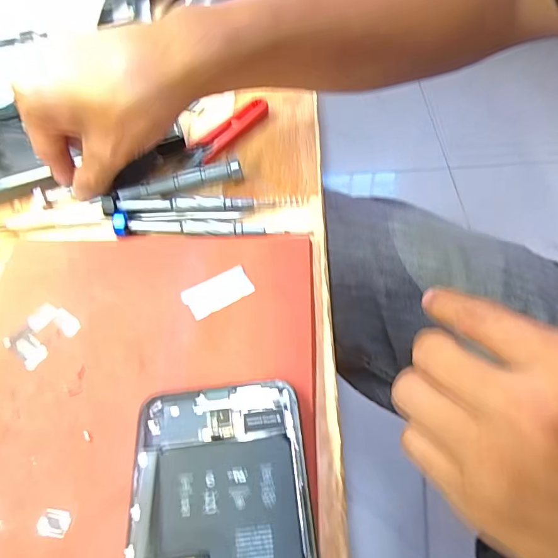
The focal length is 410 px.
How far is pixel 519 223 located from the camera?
1.310 m

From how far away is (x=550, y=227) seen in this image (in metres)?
1.296

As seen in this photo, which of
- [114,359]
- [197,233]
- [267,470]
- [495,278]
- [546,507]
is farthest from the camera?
[495,278]

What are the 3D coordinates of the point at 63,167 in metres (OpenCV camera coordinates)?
(-0.146, -0.076, 0.275)

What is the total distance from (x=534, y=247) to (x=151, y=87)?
140.5cm

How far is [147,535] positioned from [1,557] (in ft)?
0.213

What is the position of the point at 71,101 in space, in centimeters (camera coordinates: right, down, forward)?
(-11.3, -9.7, 22.2)

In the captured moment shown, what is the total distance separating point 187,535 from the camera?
0.166 metres

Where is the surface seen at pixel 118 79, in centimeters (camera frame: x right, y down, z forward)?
(-8.6, -10.7, 21.8)

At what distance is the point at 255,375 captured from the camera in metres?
0.205

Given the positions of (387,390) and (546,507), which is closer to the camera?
(546,507)

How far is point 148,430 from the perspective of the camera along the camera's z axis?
194mm

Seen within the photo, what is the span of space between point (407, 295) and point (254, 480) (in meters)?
0.215

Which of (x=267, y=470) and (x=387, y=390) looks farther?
(x=387, y=390)

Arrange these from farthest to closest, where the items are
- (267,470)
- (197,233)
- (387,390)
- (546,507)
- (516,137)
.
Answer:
(516,137)
(387,390)
(197,233)
(267,470)
(546,507)

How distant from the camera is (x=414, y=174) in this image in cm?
130.6

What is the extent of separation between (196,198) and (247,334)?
0.105m

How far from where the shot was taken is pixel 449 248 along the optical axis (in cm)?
34.2

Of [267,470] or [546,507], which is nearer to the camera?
[546,507]

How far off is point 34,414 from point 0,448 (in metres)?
0.019

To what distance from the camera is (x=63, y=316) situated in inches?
9.24

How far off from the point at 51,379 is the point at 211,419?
9.1 cm

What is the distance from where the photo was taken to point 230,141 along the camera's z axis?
1.057 feet
